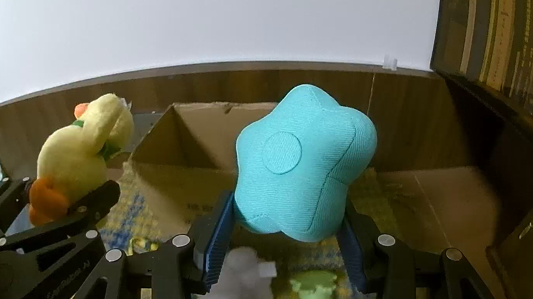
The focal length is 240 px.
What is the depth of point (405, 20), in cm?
33.7
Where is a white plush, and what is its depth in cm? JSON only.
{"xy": [243, 284], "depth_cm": 21.3}
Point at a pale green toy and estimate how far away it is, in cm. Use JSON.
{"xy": [314, 287], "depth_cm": 22.6}
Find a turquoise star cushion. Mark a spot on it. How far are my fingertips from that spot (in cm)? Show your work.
Where the fingertips would meet: at (284, 199), depth ≈ 12.9 cm
Turquoise star cushion: at (299, 157), depth ≈ 9.8 cm
Ahead = object depth − fingertip depth = 9.8 − 12.9 = -3.1 cm
Right of the fingertips ≈ 0.6 cm
Down from the fingertips ≈ -2.7 cm
Total distance = √(ahead² + right² + down²) = √((-3.1)² + 0.6² + (-2.7)²) = 4.2 cm
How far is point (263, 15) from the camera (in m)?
0.338
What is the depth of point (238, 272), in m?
0.220
